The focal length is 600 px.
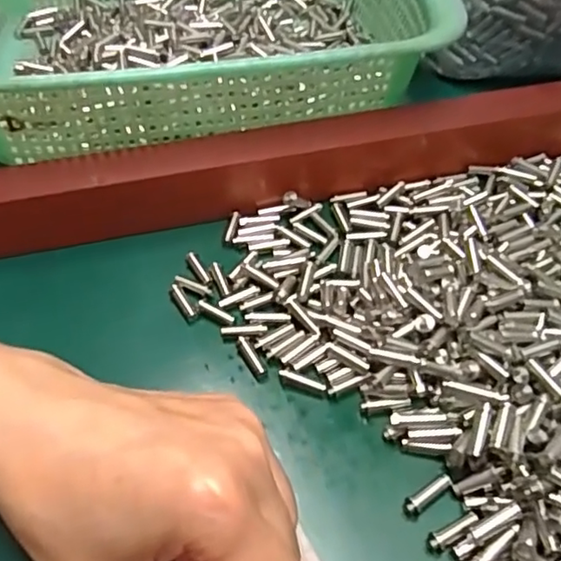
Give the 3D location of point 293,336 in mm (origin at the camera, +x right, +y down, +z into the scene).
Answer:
(6, 25, 274)

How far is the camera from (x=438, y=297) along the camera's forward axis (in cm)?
26.8

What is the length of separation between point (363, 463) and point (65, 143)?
220mm

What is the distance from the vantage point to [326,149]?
0.308 meters

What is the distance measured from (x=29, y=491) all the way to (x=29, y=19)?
0.364 metres

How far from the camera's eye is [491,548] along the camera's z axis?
0.212 m

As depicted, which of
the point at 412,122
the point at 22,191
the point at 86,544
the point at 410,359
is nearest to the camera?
the point at 86,544

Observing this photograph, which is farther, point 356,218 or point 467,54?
point 467,54

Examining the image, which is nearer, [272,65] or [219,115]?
[272,65]

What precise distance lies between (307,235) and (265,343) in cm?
7.0

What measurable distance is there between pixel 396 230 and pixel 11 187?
19.2 cm

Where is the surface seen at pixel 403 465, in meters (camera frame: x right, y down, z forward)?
(0.049, 0.073, 0.242)

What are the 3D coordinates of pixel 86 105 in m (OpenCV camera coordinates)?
(-0.097, -0.088, 0.300)

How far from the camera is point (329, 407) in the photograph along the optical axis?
0.258 meters

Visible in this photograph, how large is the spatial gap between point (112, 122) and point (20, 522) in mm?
206

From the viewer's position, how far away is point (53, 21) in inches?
16.78

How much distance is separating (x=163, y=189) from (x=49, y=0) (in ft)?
0.759

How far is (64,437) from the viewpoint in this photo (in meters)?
0.178

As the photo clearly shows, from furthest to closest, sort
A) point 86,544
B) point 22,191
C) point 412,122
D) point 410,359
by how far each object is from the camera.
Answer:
point 412,122
point 22,191
point 410,359
point 86,544

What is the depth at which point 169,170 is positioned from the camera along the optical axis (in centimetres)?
29.8

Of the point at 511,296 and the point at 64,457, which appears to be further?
the point at 511,296

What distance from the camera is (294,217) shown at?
0.321m

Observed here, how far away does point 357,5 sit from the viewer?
0.436 meters
